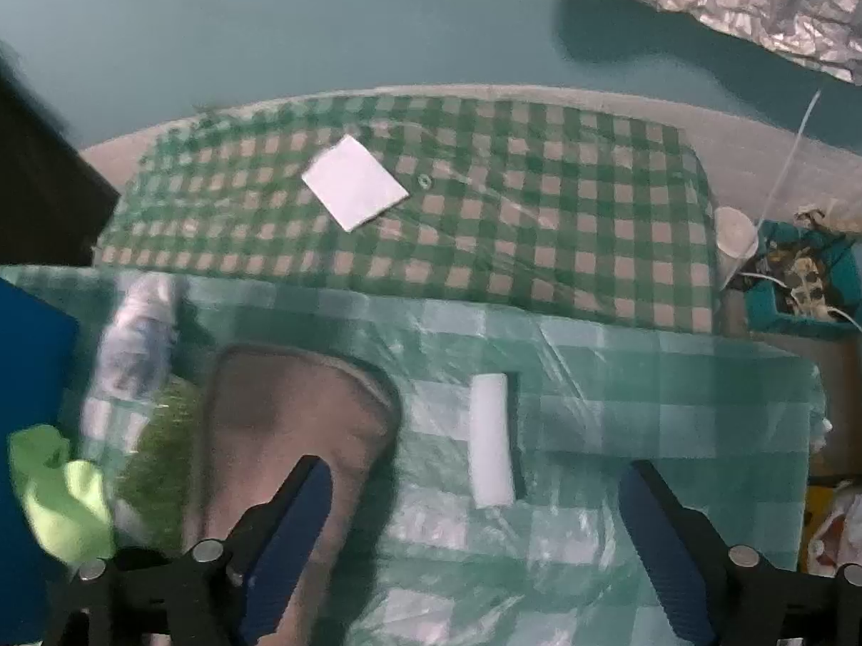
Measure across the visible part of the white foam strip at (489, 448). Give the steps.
True size: about 6.9 cm
Endpoints: (484, 374), (493, 505)
Apparent size = sqrt((493 - 484)^2 + (505 - 374)^2) = 131 px
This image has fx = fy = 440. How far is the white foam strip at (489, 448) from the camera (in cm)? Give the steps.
Distance from the camera = focal length * true size / apparent size = 440 * 6.9 / 131 = 23.2 cm
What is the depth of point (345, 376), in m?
0.225
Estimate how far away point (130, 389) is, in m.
0.215
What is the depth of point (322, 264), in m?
0.633
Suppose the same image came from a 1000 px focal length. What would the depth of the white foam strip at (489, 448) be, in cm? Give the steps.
Distance from the camera = focal length * true size / apparent size = 1000 * 6.9 / 131 = 52.7 cm
